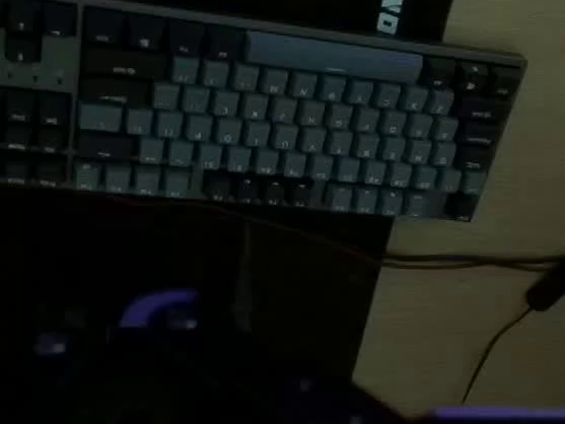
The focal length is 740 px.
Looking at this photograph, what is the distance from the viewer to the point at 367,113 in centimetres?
49.5

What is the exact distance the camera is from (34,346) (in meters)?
0.108

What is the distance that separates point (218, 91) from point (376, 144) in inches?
4.57

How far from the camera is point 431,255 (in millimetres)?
619

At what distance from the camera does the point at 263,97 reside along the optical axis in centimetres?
47.9

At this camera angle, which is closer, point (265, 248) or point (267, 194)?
point (267, 194)

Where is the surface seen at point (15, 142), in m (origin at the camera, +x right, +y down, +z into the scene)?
(-0.168, -0.045, 0.476)

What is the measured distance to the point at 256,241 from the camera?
1.929 ft

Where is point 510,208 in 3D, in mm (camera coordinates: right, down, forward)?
(186, -3, 600)

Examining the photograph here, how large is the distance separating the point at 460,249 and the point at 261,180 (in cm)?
20.1

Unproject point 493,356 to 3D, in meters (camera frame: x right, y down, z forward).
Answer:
(0.200, 0.136, 0.707)

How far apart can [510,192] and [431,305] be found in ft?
0.424

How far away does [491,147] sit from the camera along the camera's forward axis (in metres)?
0.525

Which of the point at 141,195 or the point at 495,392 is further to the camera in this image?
the point at 495,392

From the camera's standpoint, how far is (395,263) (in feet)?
2.033

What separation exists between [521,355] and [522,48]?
12.82 inches

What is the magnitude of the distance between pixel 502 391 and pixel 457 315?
12.7cm

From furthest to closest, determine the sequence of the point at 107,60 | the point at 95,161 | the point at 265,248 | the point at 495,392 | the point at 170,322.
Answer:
1. the point at 495,392
2. the point at 265,248
3. the point at 95,161
4. the point at 107,60
5. the point at 170,322

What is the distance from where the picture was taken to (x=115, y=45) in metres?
0.449

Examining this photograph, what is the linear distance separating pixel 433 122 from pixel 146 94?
19.4 cm

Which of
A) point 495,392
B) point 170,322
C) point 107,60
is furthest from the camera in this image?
point 495,392

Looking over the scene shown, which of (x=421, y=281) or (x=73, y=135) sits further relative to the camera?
(x=421, y=281)

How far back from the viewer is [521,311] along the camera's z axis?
26.60 inches
